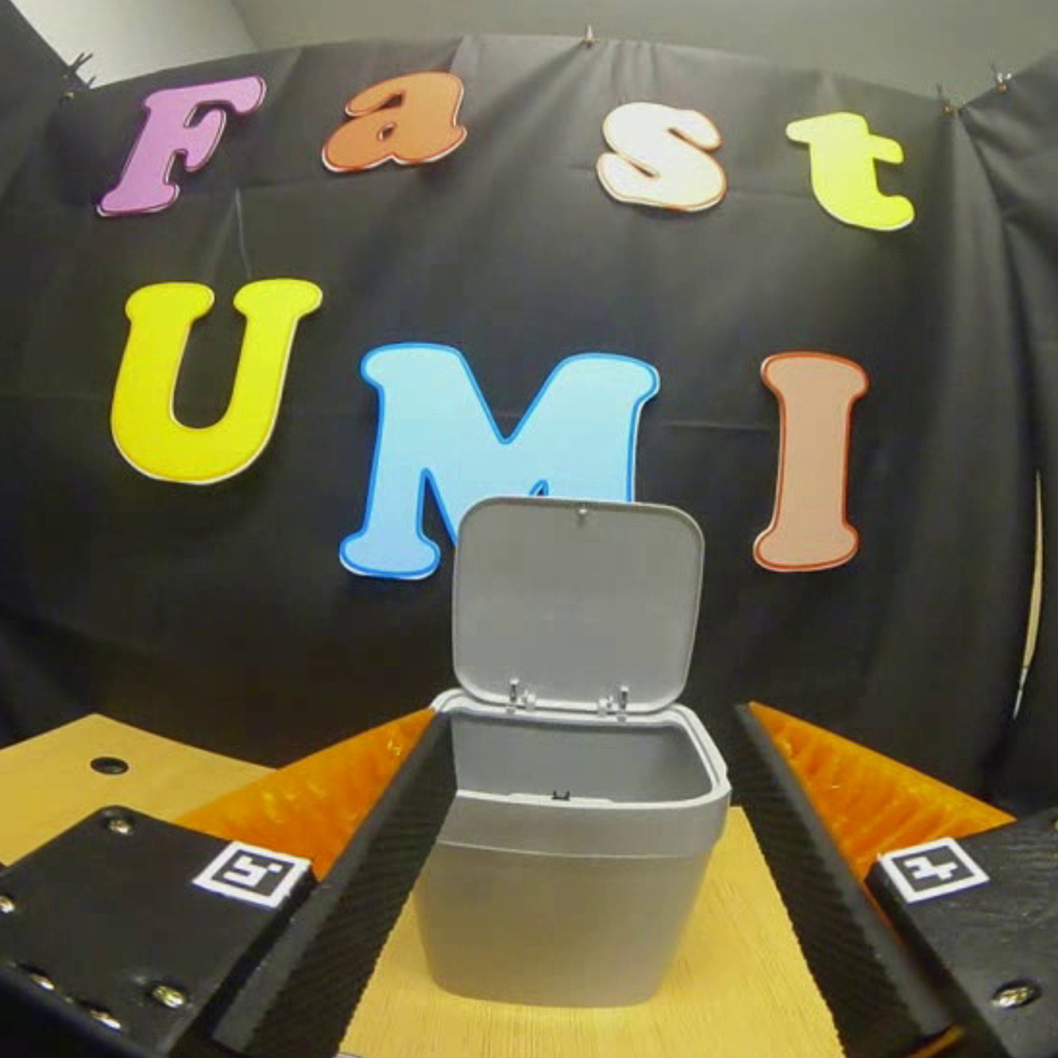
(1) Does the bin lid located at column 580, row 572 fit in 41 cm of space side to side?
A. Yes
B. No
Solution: A
